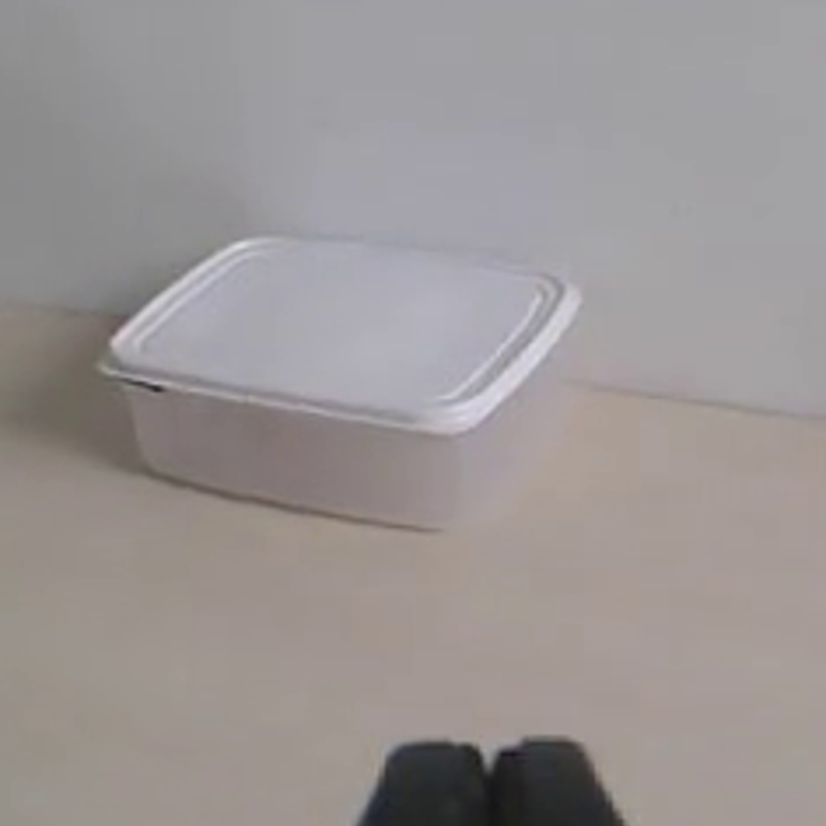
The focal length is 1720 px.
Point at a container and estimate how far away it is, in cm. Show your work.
Location: (369, 383)
Edge pixels: (118, 338), (546, 409)
Apparent size = sqrt((546 - 118)**2 + (409 - 338)**2) = 434 px
Actual size ~ 18.6 cm
Depth = focal length * actual size / apparent size = 1720 * 18.6 / 434 = 73.7 cm
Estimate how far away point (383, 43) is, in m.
0.73
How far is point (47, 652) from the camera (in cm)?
66.0
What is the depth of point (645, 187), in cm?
71.5
